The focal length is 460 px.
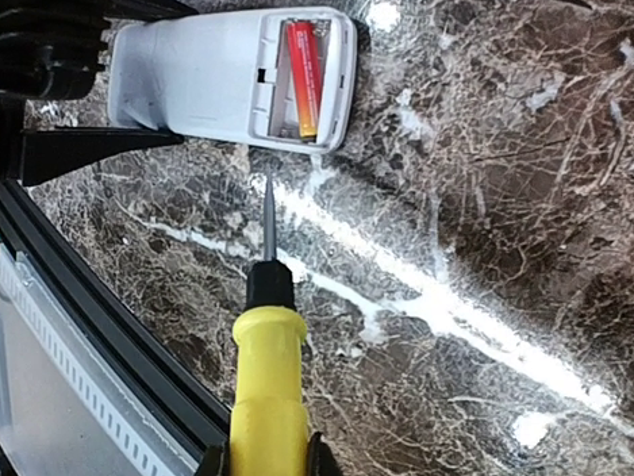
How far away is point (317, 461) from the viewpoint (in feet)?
0.264

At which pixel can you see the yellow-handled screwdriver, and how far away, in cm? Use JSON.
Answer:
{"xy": [266, 405], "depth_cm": 9.5}

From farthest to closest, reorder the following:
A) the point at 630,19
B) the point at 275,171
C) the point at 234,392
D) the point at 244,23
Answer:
the point at 234,392 → the point at 275,171 → the point at 244,23 → the point at 630,19

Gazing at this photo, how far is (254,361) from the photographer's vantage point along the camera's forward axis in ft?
0.341

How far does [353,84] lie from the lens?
0.162 meters

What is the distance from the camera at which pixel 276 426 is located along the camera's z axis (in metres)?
0.090

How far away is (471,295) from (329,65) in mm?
94

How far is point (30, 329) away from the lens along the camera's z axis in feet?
1.210

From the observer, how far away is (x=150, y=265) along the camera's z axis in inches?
9.77

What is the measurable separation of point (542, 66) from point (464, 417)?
4.89 inches

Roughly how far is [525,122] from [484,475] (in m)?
0.130

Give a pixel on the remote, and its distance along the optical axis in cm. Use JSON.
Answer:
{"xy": [212, 80], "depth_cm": 17.7}

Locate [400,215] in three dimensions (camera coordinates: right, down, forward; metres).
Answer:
(0.030, -0.008, 0.163)

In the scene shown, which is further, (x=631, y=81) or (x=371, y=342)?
(x=371, y=342)

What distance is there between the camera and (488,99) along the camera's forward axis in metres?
0.139

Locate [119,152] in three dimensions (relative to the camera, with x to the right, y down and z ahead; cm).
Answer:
(-8.0, -3.5, 17.4)

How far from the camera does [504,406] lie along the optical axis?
0.151 m

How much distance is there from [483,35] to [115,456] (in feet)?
1.201

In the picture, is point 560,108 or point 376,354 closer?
point 560,108
